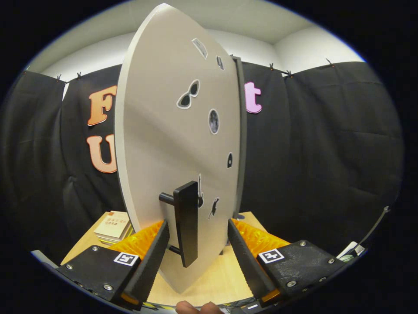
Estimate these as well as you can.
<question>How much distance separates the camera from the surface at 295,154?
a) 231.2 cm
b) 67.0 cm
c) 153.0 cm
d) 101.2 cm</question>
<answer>d) 101.2 cm</answer>
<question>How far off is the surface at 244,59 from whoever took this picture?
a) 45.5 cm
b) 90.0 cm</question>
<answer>b) 90.0 cm</answer>
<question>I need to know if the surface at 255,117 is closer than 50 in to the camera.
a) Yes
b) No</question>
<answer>a) Yes</answer>
